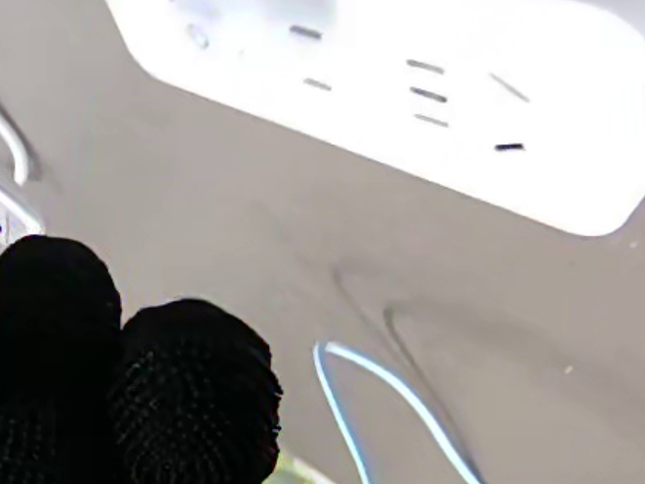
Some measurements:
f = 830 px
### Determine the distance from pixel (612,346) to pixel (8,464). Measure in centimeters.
distance from pixel (612,346) to pixel (8,464) is roughly 17.5 centimetres

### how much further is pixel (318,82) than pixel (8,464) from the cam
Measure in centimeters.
The extra depth of pixel (318,82) over pixel (8,464) is 7.1 centimetres.

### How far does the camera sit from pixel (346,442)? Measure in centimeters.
The distance between the camera and pixel (346,442) comes out to 43.9 centimetres.

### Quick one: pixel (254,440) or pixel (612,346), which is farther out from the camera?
Of pixel (612,346) and pixel (254,440), the more remote from the camera is pixel (612,346).

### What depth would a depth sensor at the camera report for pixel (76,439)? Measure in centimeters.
Measured from the camera, pixel (76,439) is 9.0 centimetres away.

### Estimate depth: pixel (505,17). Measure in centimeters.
The camera sees pixel (505,17) at a depth of 12.2 centimetres.

